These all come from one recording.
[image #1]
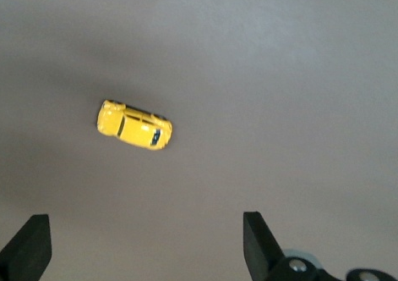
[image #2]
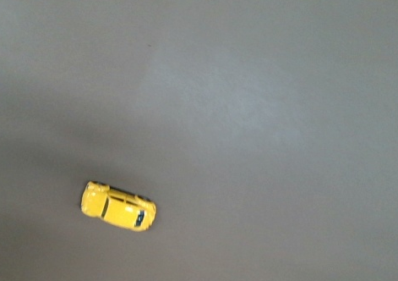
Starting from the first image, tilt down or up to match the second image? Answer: Up.
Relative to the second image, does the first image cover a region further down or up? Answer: Down.
